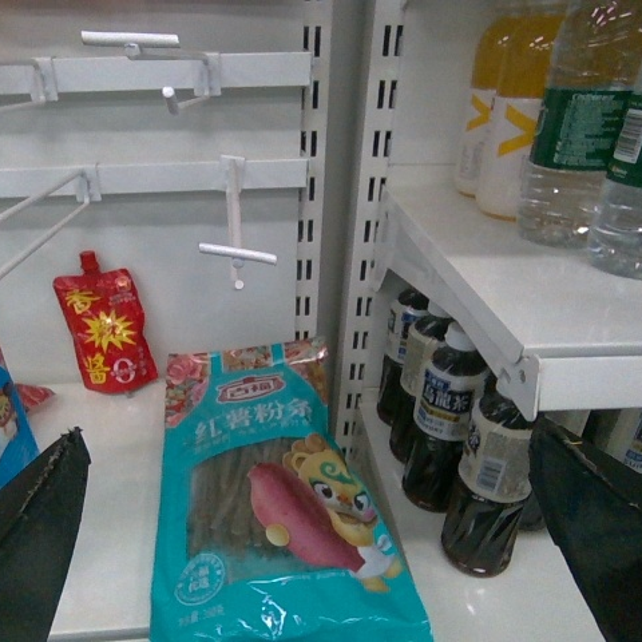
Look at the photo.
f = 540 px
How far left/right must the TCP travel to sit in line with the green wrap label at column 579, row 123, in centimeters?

right 22.2 cm

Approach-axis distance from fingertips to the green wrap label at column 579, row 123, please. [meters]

about 0.323 m

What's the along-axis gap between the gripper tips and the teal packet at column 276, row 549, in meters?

about 0.197 m

